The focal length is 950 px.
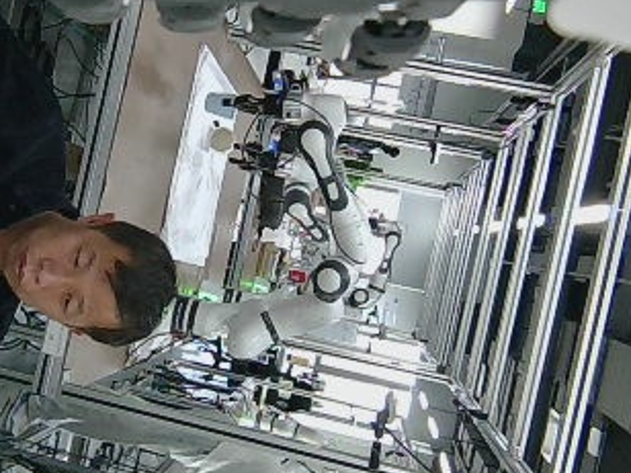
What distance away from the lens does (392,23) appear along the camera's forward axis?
183 millimetres

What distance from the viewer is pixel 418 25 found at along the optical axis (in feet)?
0.586

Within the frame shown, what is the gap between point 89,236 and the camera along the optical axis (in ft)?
3.836

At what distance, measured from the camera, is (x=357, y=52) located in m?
0.200

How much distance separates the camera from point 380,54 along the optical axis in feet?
0.649

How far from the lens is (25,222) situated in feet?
3.984
